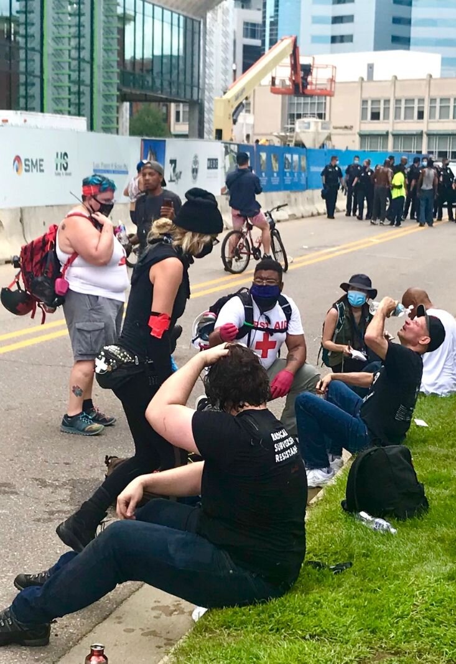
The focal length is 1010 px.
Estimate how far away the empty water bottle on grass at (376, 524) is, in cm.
480.9
